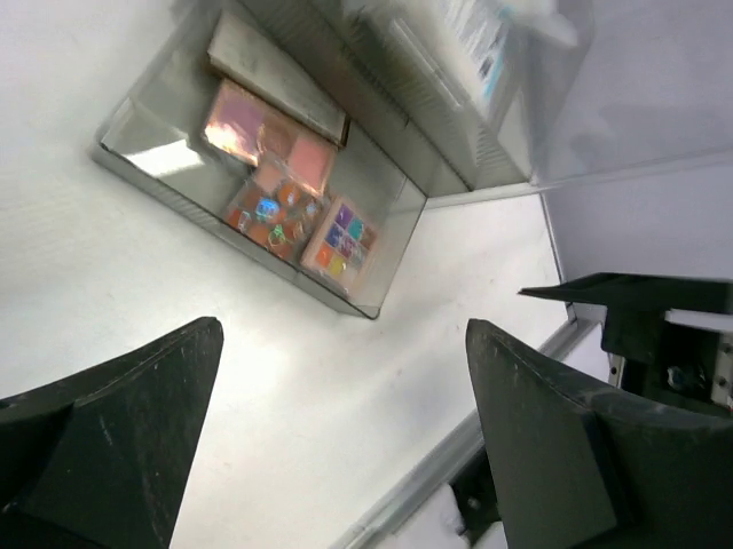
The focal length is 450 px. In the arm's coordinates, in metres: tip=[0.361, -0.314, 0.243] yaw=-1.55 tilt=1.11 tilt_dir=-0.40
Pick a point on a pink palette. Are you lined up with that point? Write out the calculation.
Pink palette: at (269, 132)
Going straight down, the gripper lands at: (158, 319)
Error right in the image ~ 0.069 m
Error up in the image ~ 0.146 m
Image right, in the arm's axes = (cos(yaw), sin(yaw)) = (cos(-1.55), sin(-1.55)) = (0.021, -1.000)
Image up, in the arm's axes = (-sin(yaw), cos(yaw)) = (1.000, 0.021)
Move = error right * image right + error up * image up = 0.069 * (0.021, -1.000) + 0.146 * (1.000, 0.021) = (0.147, -0.066) m
Goal = tip + move = (0.361, -0.314) + (0.147, -0.066) = (0.508, -0.380) m
Distance to move = sqrt(0.147**2 + (-0.066)**2) = 0.161 m
Lined up (within 0.02 m)? 0.161 >= 0.02, so no
